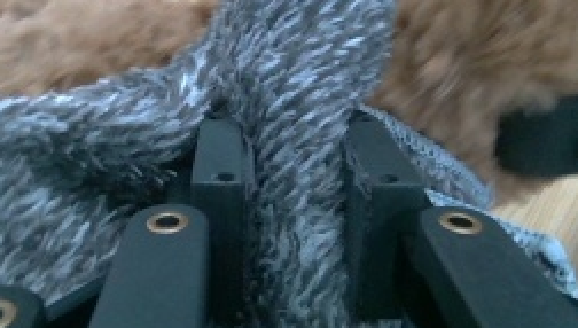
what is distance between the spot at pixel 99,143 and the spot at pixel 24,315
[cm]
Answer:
~4.3 cm
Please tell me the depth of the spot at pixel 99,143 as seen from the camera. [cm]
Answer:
~9.6 cm
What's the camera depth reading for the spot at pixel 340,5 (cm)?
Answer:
~9.6 cm
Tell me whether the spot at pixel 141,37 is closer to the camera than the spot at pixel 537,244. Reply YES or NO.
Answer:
NO
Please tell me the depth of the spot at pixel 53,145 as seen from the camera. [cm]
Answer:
~9.3 cm
